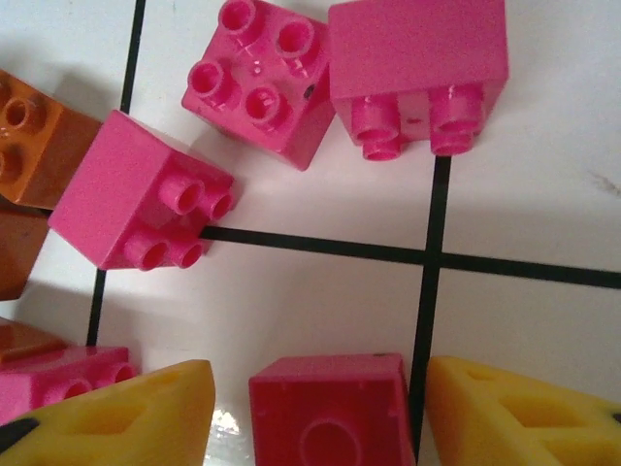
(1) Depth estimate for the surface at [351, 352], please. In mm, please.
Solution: 99 mm
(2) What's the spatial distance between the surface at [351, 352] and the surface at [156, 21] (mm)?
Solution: 119 mm
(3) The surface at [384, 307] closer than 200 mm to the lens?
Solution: yes
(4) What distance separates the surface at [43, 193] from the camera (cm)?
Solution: 11.3 cm
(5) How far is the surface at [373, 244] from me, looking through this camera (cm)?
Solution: 9.9 cm
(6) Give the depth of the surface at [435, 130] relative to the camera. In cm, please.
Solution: 7.7 cm
